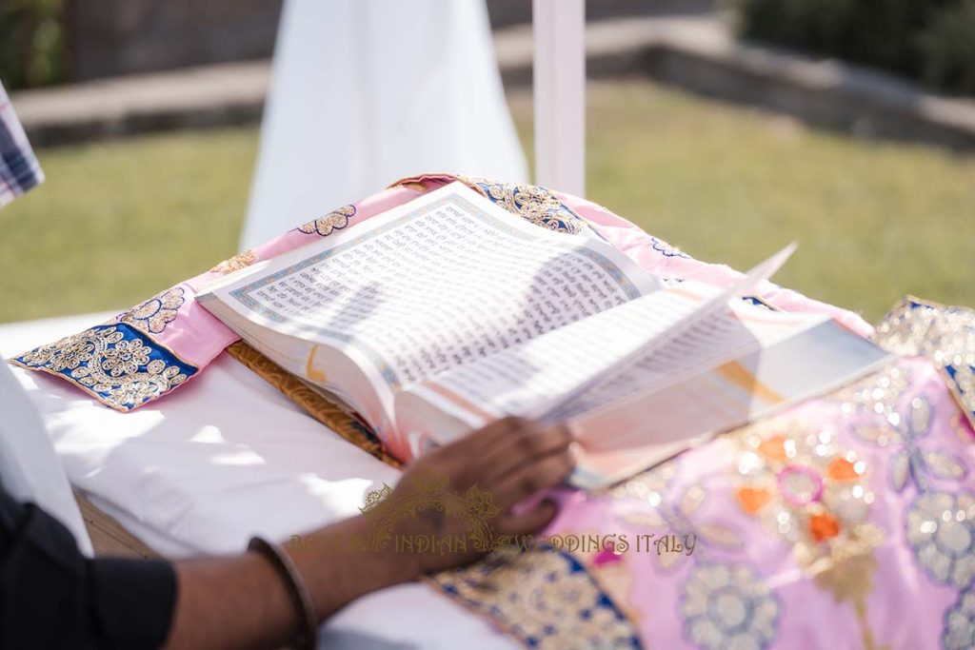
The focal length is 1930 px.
Taking its longest dimension, the book page located at [435, 288] measures about 0.37 m.
The book page located at [435, 288] lies at roughly 1.59 m from the camera.
